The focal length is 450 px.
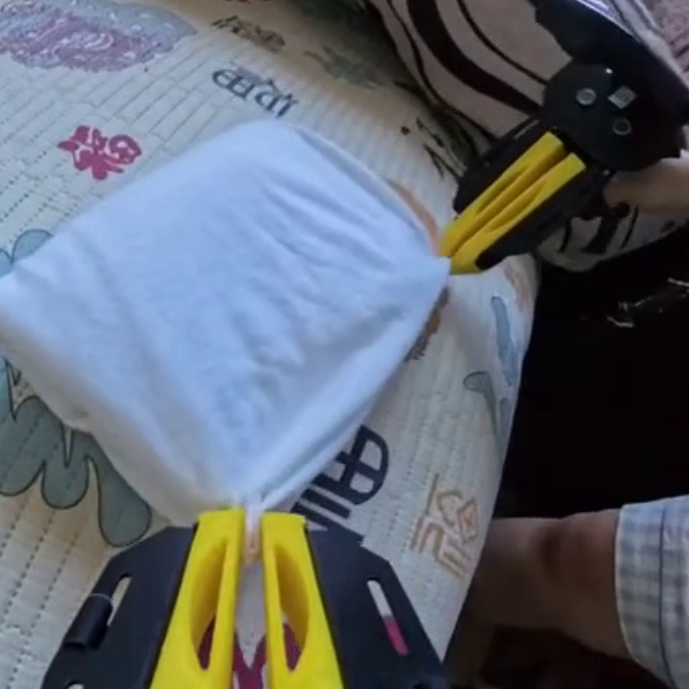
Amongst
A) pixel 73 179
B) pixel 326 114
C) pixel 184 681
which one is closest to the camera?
pixel 184 681

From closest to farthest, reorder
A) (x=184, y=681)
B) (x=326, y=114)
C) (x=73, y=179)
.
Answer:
(x=184, y=681)
(x=73, y=179)
(x=326, y=114)

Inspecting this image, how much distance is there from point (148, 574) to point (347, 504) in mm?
185

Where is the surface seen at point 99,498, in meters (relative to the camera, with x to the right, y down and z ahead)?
(-0.116, 0.068, 0.187)

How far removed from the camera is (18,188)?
235mm

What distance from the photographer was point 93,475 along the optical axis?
0.190 m

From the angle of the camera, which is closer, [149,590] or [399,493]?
[149,590]

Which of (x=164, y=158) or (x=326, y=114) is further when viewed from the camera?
(x=326, y=114)

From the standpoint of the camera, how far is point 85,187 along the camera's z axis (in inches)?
10.24

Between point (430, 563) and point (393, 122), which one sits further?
point (393, 122)

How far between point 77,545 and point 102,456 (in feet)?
0.150

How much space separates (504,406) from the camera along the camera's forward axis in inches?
14.81

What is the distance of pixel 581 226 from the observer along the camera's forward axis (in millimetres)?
530

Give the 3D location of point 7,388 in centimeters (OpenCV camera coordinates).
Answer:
(-16.1, 1.0, 18.4)

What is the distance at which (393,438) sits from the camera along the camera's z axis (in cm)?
29.1

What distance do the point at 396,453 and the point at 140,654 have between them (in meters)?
0.239

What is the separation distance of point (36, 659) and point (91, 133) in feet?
1.078

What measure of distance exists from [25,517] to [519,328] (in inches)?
17.26

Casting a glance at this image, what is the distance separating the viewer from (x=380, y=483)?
0.895ft

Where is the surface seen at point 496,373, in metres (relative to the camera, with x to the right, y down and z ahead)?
(0.129, 0.019, 0.389)

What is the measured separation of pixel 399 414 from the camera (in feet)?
0.993

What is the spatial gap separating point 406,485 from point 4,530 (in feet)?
0.765

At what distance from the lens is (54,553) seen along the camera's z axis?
0.164 m
